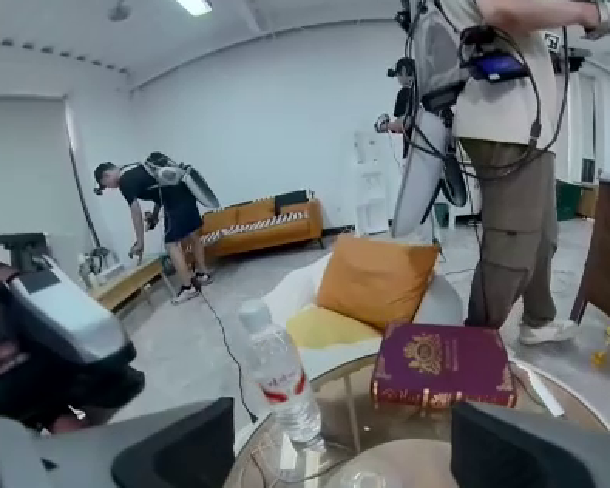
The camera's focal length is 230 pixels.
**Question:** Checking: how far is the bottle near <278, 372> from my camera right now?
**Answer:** roughly 233 mm

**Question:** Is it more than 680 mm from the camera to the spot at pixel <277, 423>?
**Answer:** no

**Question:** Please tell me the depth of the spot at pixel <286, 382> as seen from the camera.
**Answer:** roughly 238 mm

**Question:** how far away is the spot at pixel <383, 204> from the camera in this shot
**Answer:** roughly 2935 mm

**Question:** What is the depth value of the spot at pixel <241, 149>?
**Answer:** roughly 3209 mm

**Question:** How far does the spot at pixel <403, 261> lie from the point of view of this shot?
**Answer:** roughly 897 mm

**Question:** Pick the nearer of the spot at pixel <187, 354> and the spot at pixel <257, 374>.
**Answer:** the spot at pixel <257, 374>

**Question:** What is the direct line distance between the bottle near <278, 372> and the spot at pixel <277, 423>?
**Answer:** roughly 193 mm

